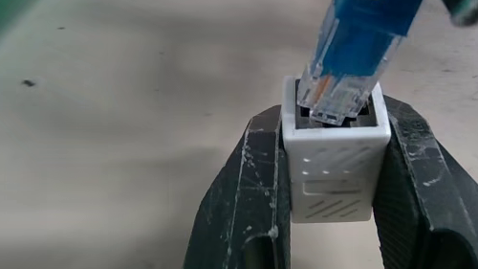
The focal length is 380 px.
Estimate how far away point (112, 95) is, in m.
0.12
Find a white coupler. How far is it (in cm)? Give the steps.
Position in the image: (335, 172)
Edges: (285, 149), (385, 149)
Apparent size = 385 - 285 = 100 px
True size ≈ 2.0 cm
Depth = focal length × true size / apparent size = 380 × 2.0 / 100 = 7.6 cm
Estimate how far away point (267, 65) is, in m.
0.15
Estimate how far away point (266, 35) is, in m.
0.16
